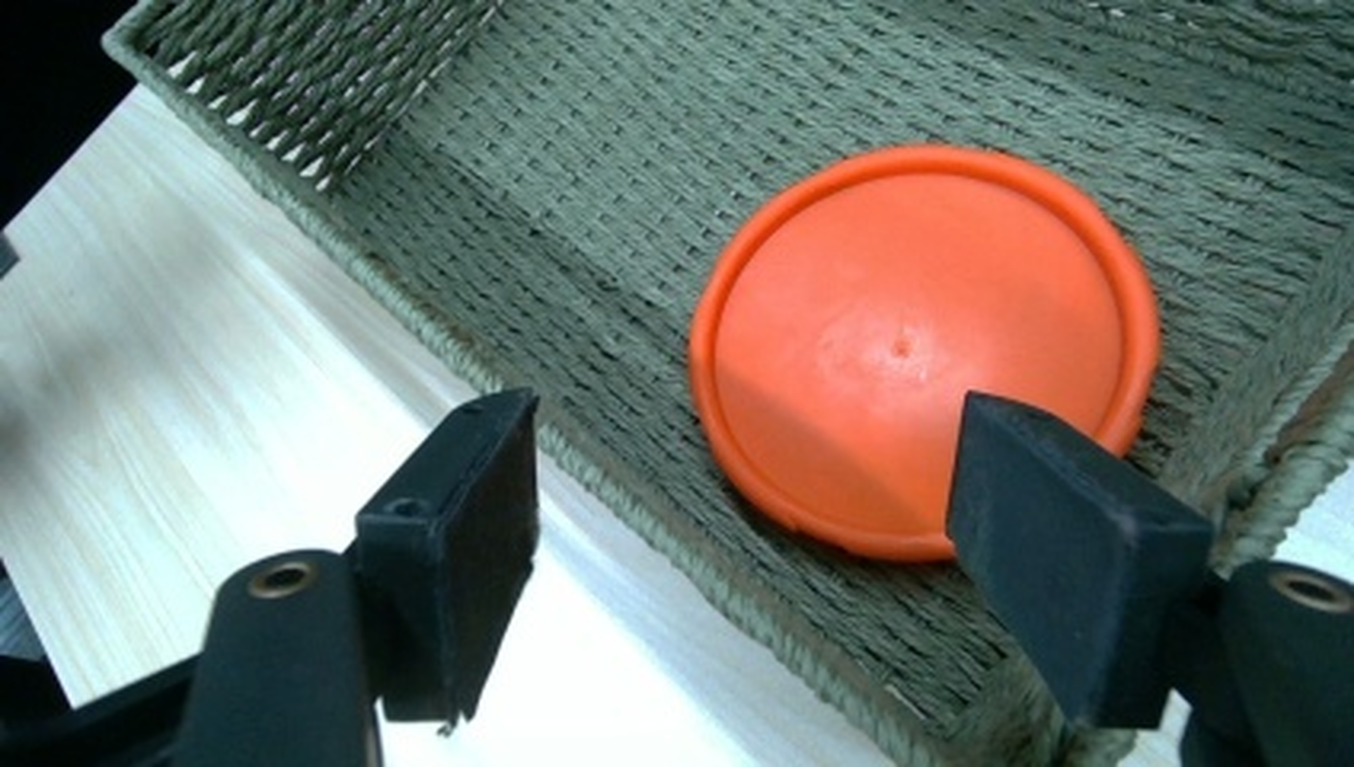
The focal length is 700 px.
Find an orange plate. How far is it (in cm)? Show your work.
Position in the image: (934, 279)
Opposite edges: (720, 464), (1109, 226)
Size in pixels = sqrt((1109 - 720)^2 + (464 - 226)^2) = 456 px
Real size ≈ 14.8 cm
Distance = focal length * real size / size in pixels = 700 * 14.8 / 456 = 22.7 cm
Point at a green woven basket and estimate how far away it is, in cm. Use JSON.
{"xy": [525, 151], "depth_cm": 34.1}
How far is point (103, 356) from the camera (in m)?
0.40
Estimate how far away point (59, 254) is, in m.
0.44
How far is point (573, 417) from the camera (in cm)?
28.7
